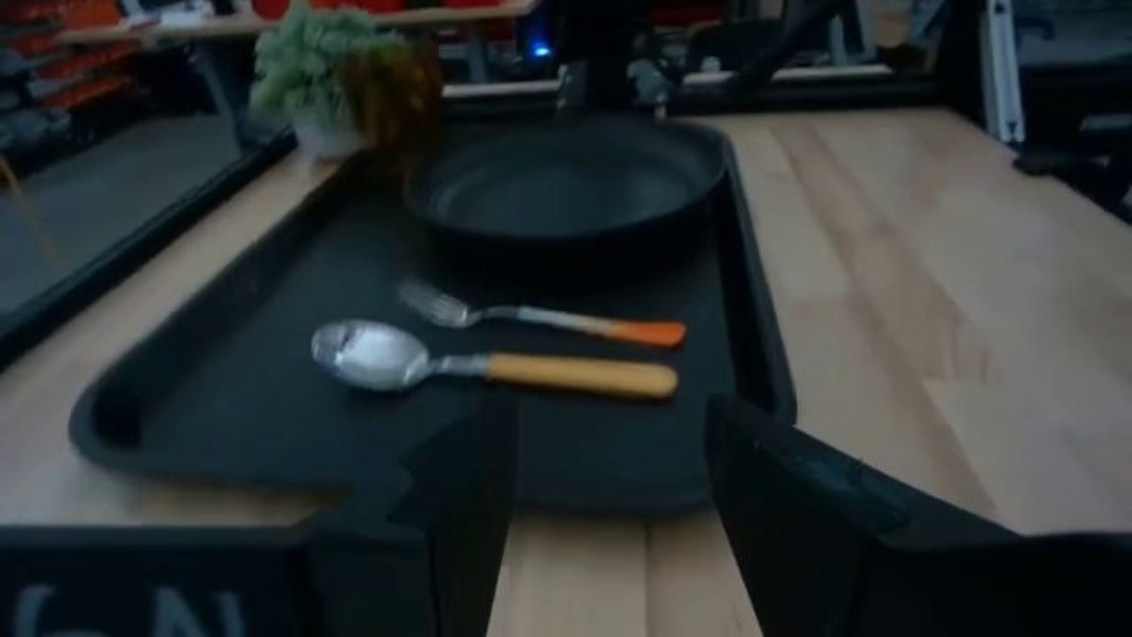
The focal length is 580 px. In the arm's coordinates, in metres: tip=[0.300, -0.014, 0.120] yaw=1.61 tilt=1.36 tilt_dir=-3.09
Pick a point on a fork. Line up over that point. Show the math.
Fork: pixel (443, 308)
Where the gripper would land: below the image
Error right in the image ≈ -0.097 m
Error up in the image ≈ 0.230 m
Image right, in the arm's axes = (cos(yaw), sin(yaw)) = (cos(1.61), sin(1.61)) = (-0.039, 0.999)
Image up, in the arm's axes = (-sin(yaw), cos(yaw)) = (-0.999, -0.039)
Move = error right * image right + error up * image up = -0.097 * (-0.039, 0.999) + 0.230 * (-0.999, -0.039) = (-0.226, -0.106) m
New position = tip + move = (0.300, -0.014) + (-0.226, -0.106) = (0.074, -0.120) m
Distance to move = sqrt((-0.226)^2 + (-0.106)^2) = 0.250 m
Lined up to begin with (within 0.02 m)? 0.250 >= 0.02, so no
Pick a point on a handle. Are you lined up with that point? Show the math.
Handle: pixel (588, 374)
Where the gripper would land: below the image
Error right in the image ≈ -0.007 m
Error up in the image ≈ 0.150 m
Image right, in the arm's axes = (cos(yaw), sin(yaw)) = (cos(1.61), sin(1.61)) = (-0.039, 0.999)
Image up, in the arm's axes = (-sin(yaw), cos(yaw)) = (-0.999, -0.039)
Move = error right * image right + error up * image up = -0.007 * (-0.039, 0.999) + 0.150 * (-0.999, -0.039) = (-0.150, -0.013) m
New position = tip + move = (0.300, -0.014) + (-0.150, -0.013) = (0.150, -0.027) m
Distance to move = sqrt((-0.150)^2 + (-0.013)^2) = 0.151 m
Lined up (within 0.02 m)? 0.151 >= 0.02, so no
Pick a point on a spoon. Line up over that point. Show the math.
Spoon: pixel (372, 354)
Where the gripper would land: below the image
Error right in the image ≈ -0.119 m
Error up in the image ≈ 0.161 m
Image right, in the arm's axes = (cos(yaw), sin(yaw)) = (cos(1.61), sin(1.61)) = (-0.039, 0.999)
Image up, in the arm's axes = (-sin(yaw), cos(yaw)) = (-0.999, -0.039)
Move = error right * image right + error up * image up = -0.119 * (-0.039, 0.999) + 0.161 * (-0.999, -0.039) = (-0.156, -0.125) m
New position = tip + move = (0.300, -0.014) + (-0.156, -0.125) = (0.144, -0.139) m
Distance to move = sqrt((-0.156)^2 + (-0.125)^2) = 0.200 m
Lined up to begin with (within 0.02 m)? 0.200 >= 0.02, so no
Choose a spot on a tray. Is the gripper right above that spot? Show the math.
Tray: pixel (218, 407)
Where the gripper would land: below the image
Error right in the image ≈ -0.205 m
Error up in the image ≈ 0.150 m
Image right, in the arm's axes = (cos(yaw), sin(yaw)) = (cos(1.61), sin(1.61)) = (-0.039, 0.999)
Image up, in the arm's axes = (-sin(yaw), cos(yaw)) = (-0.999, -0.039)
Move = error right * image right + error up * image up = -0.205 * (-0.039, 0.999) + 0.150 * (-0.999, -0.039) = (-0.142, -0.211) m
New position = tip + move = (0.300, -0.014) + (-0.142, -0.211) = (0.158, -0.225) m
Distance to move = sqrt((-0.142)^2 + (-0.211)^2) = 0.254 m
Lined up (within 0.02 m)? 0.254 >= 0.02, so no
